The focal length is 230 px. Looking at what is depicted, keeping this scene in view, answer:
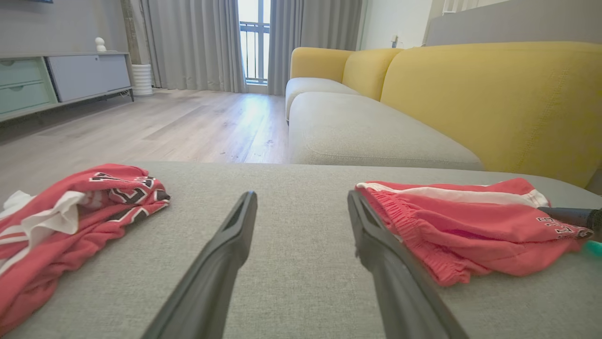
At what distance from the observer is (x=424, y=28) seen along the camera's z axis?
1.608m

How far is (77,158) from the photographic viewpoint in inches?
47.95

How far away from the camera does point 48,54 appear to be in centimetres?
147.3

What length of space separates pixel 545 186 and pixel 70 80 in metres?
2.693

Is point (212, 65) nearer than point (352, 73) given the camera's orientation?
No

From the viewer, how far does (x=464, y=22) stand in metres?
1.234

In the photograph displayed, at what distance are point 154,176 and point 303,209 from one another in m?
0.253

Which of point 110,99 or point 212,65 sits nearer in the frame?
point 110,99

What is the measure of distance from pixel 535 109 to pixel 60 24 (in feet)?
10.807

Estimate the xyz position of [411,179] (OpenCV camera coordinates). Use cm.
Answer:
(19.3, 0.0, 39.9)

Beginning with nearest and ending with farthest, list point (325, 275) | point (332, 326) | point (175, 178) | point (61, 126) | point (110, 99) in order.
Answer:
point (332, 326) < point (325, 275) < point (175, 178) < point (61, 126) < point (110, 99)

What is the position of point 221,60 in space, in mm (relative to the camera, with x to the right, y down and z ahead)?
(-1158, -1732, 3312)

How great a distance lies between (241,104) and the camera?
2.760m

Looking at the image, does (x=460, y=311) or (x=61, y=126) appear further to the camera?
(x=61, y=126)

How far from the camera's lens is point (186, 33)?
312.7 centimetres

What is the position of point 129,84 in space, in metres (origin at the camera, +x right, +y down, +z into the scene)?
(-1.827, -1.019, 2.388)

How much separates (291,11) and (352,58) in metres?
1.479

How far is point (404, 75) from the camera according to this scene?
1270 millimetres

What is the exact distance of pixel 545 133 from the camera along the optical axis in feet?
1.875

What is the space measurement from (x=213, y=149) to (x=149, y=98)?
6.381 ft

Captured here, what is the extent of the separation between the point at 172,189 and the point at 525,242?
0.426 m

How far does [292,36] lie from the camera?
3225 millimetres

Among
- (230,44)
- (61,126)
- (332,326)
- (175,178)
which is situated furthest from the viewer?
(230,44)
